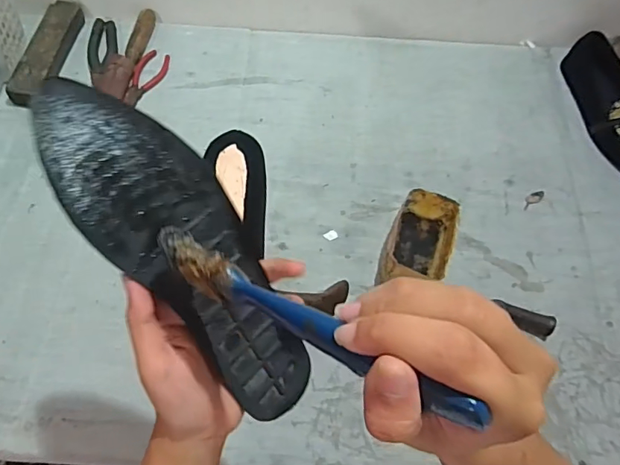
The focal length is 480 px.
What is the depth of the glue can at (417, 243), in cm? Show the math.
Endpoints: (415, 188), (387, 281)
True size ≈ 12.7 cm
Apparent size = sqrt((415 - 387)^2 + (281 - 188)^2) = 97 px
Depth = focal length * true size / apparent size = 480 * 12.7 / 97 = 62.8 cm
